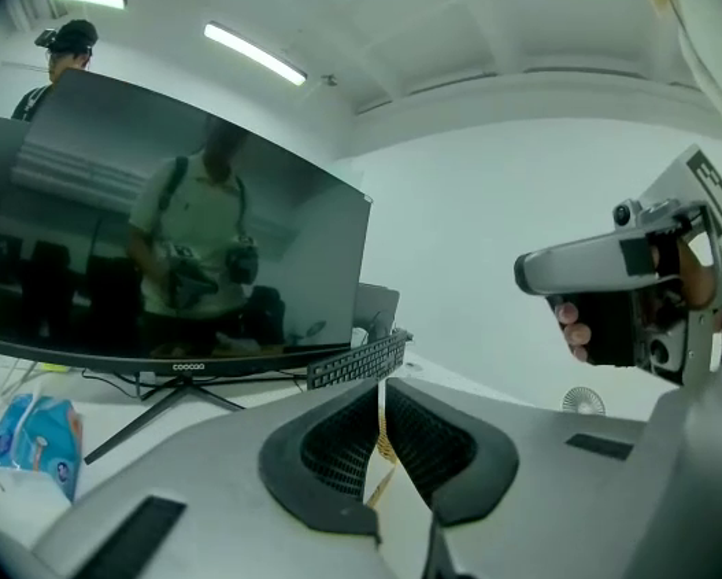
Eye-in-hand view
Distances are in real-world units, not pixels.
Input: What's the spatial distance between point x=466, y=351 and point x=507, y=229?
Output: Around 0.9 metres
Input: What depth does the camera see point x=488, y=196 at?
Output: Around 1.3 metres
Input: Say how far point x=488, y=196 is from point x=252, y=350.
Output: Around 1.7 metres
